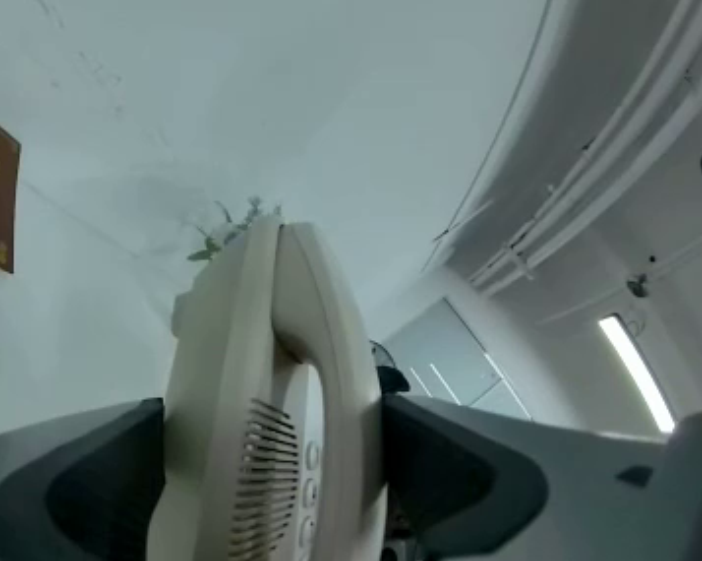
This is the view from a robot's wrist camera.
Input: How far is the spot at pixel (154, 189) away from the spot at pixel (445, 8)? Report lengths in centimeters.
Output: 69.8 cm
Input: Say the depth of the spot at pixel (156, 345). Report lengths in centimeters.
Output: 43.7 cm
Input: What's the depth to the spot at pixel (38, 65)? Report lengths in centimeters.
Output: 16.1 cm
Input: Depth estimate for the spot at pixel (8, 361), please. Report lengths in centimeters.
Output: 15.0 cm
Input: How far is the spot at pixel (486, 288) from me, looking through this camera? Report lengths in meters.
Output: 3.252 m
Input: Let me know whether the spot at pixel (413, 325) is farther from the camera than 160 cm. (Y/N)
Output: Y
